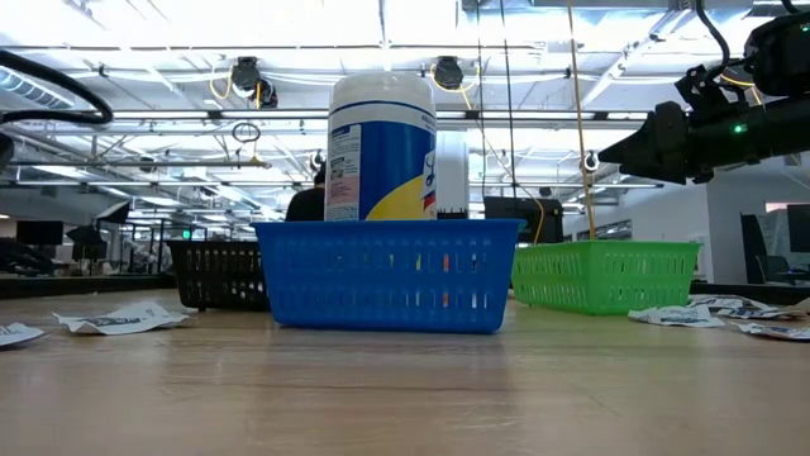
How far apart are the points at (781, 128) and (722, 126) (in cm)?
4.9
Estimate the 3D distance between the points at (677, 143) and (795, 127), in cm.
11.0
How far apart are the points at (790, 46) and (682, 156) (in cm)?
14.7
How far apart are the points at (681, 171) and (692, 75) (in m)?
0.127
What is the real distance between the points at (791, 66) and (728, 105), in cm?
5.7
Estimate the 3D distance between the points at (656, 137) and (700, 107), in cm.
8.5
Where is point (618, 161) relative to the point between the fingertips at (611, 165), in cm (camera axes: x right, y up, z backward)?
-1.8, -0.3, 5.1
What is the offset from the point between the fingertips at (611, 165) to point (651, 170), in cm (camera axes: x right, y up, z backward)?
5.4, -0.6, -0.4
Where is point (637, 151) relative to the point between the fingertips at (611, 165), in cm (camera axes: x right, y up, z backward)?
-0.5, 0.6, 6.8
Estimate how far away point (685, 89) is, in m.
0.472
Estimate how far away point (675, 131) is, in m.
0.416
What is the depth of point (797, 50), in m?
0.404
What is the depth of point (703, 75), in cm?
44.5
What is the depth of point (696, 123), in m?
0.461
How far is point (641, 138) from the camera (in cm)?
47.1
